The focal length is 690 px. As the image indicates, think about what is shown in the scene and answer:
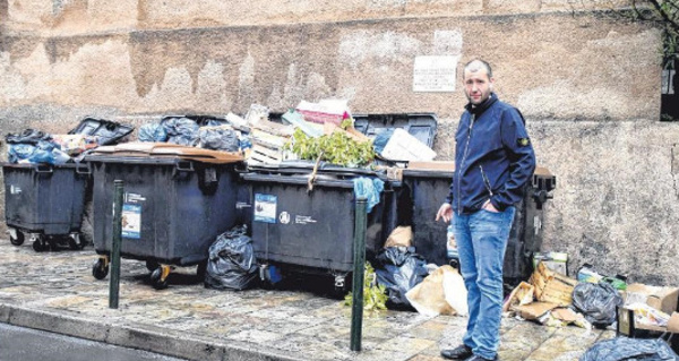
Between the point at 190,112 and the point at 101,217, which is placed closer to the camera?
the point at 101,217

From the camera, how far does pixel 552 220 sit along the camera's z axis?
722cm

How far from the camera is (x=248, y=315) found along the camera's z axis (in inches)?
221

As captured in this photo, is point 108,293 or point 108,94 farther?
point 108,94

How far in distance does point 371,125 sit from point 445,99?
915 mm

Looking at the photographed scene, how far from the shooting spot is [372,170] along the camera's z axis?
6305 millimetres

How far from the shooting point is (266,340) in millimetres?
4852

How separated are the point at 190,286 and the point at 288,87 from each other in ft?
10.4

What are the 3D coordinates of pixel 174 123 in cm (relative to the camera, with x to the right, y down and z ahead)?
(-202, -70, 853)

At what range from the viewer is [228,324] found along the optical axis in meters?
5.29

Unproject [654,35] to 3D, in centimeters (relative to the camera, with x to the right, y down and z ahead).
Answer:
(322, -148, 709)

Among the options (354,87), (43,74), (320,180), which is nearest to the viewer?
(320,180)

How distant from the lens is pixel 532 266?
619cm

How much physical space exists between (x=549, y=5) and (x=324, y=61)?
9.07ft

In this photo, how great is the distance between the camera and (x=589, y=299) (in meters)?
5.76

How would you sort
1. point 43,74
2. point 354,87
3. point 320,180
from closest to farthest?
point 320,180
point 354,87
point 43,74

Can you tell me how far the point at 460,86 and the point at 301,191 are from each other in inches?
105

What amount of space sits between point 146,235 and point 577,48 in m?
4.84

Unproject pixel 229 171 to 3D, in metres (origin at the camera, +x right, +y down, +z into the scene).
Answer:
(-1.11, -0.09, 6.97)

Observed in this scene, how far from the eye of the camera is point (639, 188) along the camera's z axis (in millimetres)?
6887

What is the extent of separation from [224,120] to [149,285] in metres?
2.84

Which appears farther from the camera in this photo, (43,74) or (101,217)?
(43,74)

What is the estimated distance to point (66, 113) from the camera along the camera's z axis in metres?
10.2
